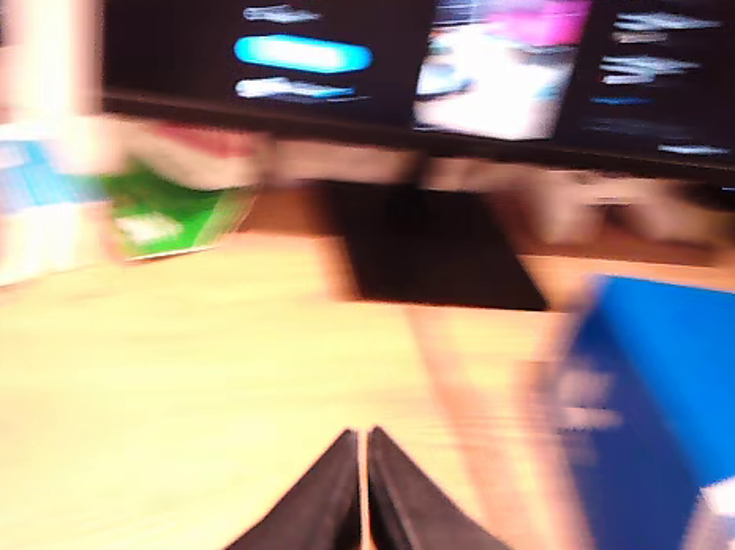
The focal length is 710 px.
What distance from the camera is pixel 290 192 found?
64.0 centimetres

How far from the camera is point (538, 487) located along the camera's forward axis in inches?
16.42

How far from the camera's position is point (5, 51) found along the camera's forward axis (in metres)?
0.511

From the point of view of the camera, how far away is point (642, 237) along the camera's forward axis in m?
0.722

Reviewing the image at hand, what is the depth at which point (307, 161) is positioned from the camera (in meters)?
0.665

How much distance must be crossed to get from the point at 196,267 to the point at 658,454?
13.01 inches

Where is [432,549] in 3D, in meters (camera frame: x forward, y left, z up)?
(0.087, -0.008, -0.034)

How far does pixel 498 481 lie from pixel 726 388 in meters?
0.134

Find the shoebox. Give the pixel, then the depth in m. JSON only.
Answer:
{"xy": [707, 411], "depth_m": 0.327}

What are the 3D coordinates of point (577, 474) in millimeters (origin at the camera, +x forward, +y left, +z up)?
(409, -120, -114)

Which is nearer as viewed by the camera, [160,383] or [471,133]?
[160,383]

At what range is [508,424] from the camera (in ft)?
1.495

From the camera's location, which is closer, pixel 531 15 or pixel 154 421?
pixel 154 421

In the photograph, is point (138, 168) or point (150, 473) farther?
point (138, 168)

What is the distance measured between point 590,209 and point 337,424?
377mm

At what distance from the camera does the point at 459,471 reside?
0.414 metres

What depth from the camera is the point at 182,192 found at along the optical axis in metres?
0.572

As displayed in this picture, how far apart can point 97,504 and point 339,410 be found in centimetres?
14.8
